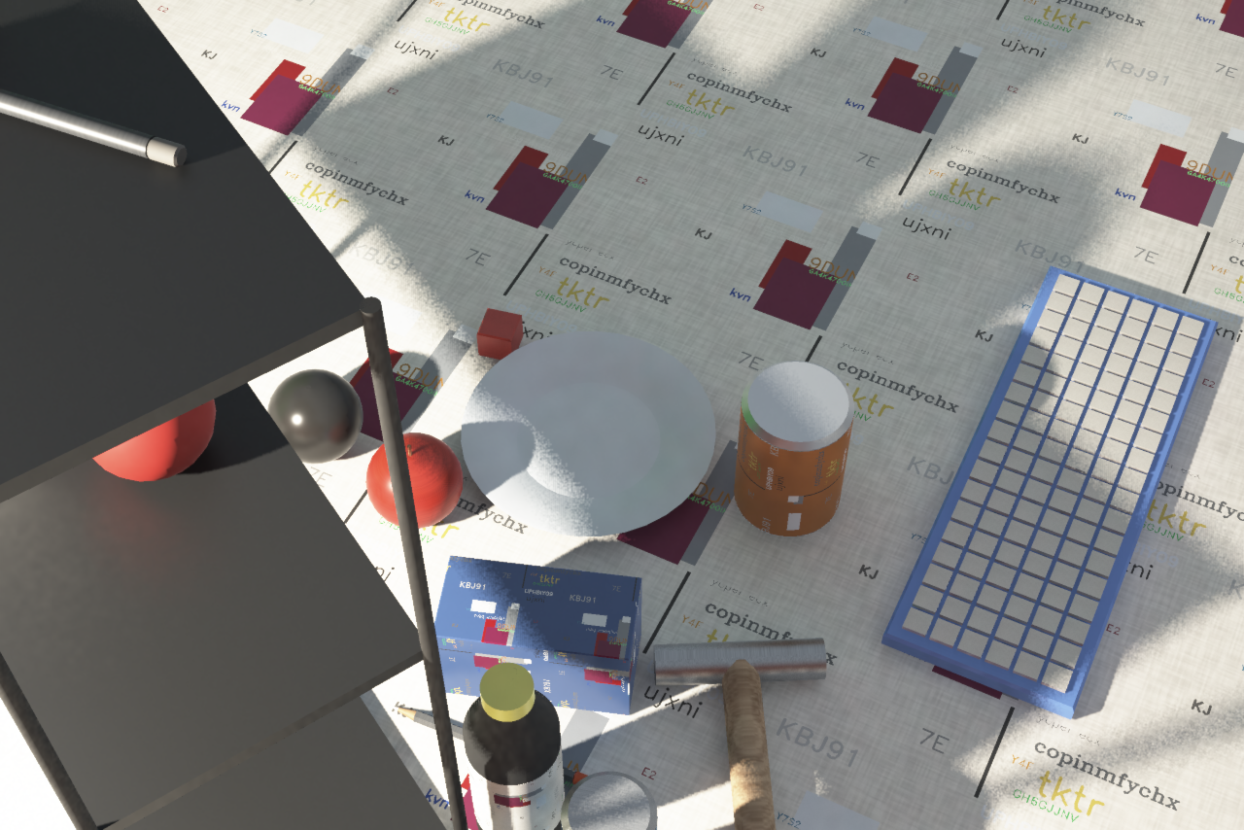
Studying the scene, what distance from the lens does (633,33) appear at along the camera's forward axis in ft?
5.16

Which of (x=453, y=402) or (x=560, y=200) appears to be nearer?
(x=453, y=402)

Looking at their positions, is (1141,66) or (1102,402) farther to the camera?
(1141,66)

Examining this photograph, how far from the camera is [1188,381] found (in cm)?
133.0

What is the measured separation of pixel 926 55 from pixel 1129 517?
48.8 centimetres

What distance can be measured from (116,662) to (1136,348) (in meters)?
0.78

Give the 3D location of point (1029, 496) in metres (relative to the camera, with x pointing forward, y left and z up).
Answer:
(1.266, -0.281, -0.056)

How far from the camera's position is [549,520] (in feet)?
4.13

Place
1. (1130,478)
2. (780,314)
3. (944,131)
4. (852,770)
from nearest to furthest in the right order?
(852,770), (1130,478), (780,314), (944,131)

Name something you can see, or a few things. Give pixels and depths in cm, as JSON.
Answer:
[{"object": "keyboard", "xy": [1053, 493], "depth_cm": 127.1}, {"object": "hammer", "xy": [743, 705], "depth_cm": 116.1}]

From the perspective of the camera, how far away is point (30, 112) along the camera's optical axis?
0.75 m

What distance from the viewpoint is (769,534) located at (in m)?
1.27

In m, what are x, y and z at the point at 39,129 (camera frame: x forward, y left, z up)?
(0.756, 0.240, 0.117)

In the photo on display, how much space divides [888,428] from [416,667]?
1.248ft

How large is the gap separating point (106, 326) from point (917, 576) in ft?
2.23

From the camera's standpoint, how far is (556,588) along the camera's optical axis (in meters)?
1.16

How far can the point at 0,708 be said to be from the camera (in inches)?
46.81

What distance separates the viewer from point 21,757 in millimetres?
1168
